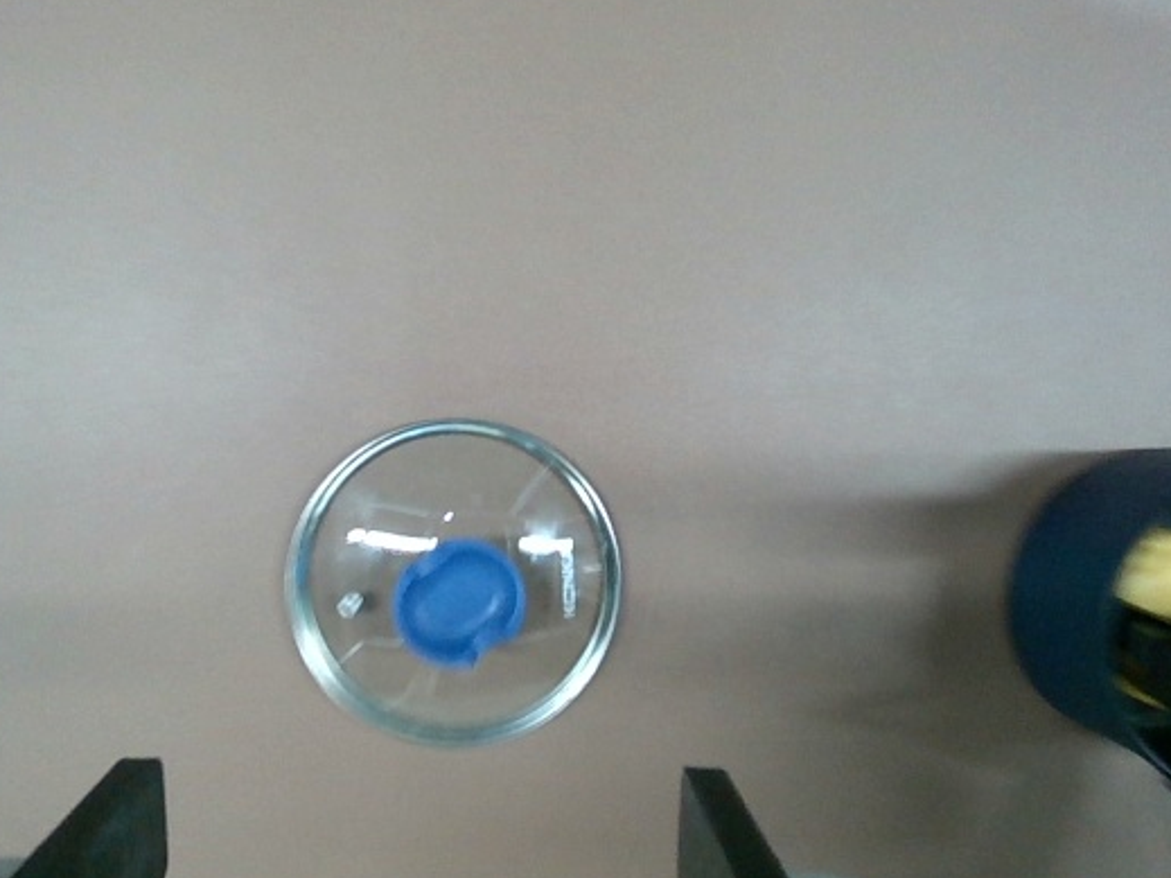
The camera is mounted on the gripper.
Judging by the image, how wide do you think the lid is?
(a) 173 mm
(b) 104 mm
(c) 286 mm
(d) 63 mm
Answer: (a) 173 mm
